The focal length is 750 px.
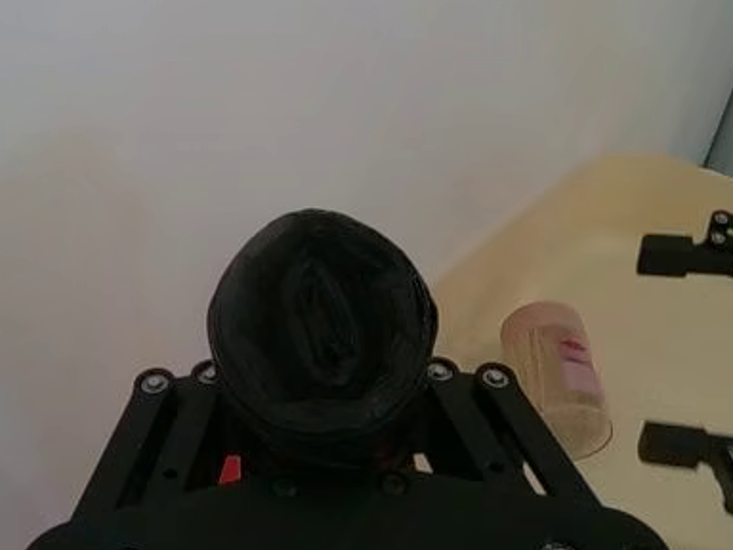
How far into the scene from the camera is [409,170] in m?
0.371

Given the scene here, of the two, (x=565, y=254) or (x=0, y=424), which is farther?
(x=565, y=254)

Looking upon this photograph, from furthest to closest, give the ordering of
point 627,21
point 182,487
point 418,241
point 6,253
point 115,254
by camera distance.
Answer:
point 627,21 → point 418,241 → point 115,254 → point 6,253 → point 182,487

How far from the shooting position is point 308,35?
0.893ft

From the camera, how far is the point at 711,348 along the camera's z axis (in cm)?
53.1

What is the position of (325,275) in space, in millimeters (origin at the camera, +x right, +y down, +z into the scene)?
(-8, 0, 142)

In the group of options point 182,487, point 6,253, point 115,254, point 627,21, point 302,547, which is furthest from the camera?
point 627,21

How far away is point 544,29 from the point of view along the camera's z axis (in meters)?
0.426

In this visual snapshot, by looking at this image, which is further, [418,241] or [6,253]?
[418,241]

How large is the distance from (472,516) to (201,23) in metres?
0.174

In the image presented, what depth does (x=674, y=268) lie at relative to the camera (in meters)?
0.305

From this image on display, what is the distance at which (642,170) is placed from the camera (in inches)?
22.76

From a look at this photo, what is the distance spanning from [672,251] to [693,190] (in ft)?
0.954

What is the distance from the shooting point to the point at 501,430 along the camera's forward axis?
153mm

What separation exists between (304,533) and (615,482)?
1.176ft

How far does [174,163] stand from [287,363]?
12.8 centimetres

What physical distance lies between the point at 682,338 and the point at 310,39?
1.225 feet

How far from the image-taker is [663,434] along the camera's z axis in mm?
260

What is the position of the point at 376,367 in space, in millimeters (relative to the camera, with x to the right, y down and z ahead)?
(2, 16, 136)

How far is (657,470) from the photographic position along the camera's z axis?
0.447 meters

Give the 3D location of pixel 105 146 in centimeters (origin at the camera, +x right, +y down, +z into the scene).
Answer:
(-7.8, -3.9, 21.8)

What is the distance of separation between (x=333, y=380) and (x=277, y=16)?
16.5 centimetres

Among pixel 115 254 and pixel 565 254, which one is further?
pixel 565 254
